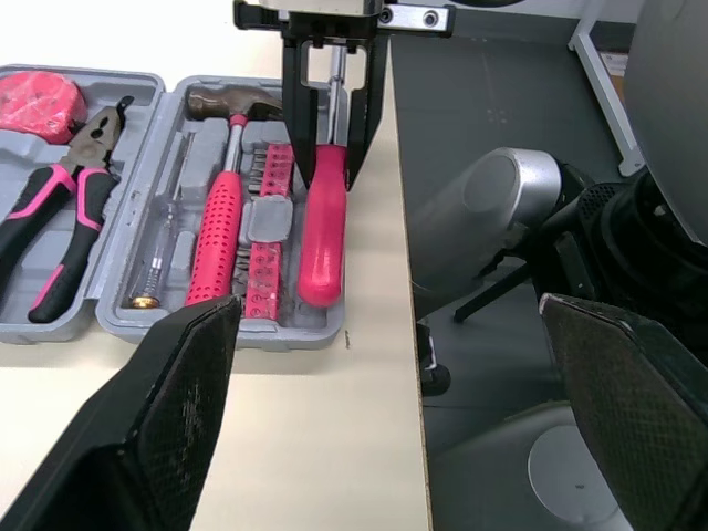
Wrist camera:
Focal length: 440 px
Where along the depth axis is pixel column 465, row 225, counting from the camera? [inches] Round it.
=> 16in
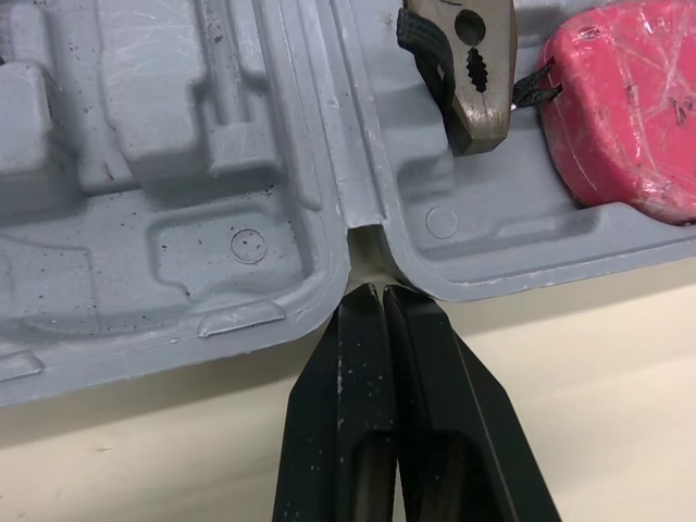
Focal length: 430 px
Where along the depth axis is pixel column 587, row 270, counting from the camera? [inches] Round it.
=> 4in
